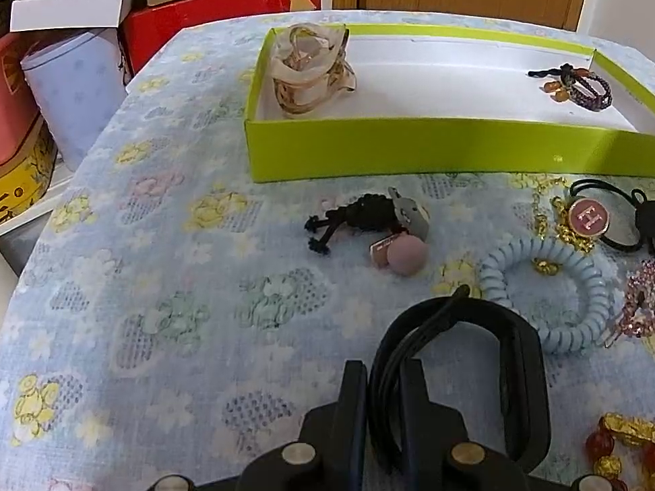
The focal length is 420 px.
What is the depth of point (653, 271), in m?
0.159
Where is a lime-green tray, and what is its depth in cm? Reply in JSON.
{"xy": [310, 147], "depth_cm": 18.1}
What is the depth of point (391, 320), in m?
0.146
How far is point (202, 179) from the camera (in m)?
0.193
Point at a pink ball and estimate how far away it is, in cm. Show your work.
Pixel: (407, 253)
Edge pixels: (395, 272), (418, 238)
Size in pixels = √((418 - 395)² + (272 - 238)²) = 41 px
Physical size ≈ 1.6 cm
Depth = focal length × physical size / size in pixels = 420 × 1.6 / 41 = 16.4 cm
